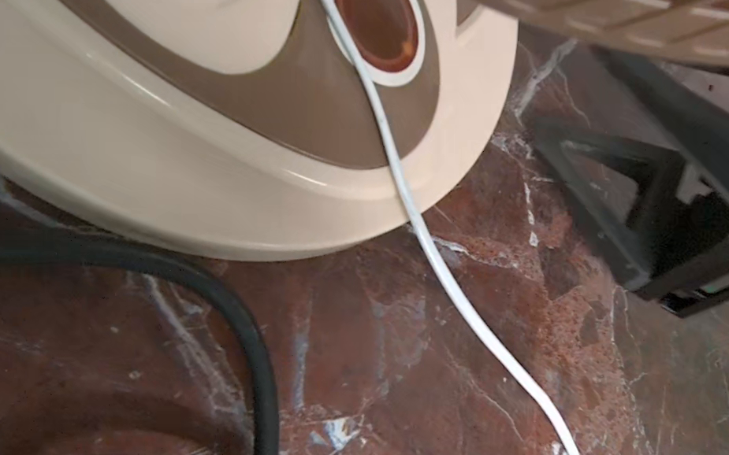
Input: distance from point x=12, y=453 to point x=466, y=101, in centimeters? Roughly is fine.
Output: 17
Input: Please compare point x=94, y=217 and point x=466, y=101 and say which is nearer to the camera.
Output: point x=94, y=217
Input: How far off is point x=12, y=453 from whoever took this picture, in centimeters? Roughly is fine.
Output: 14
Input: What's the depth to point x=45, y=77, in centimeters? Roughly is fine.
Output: 12
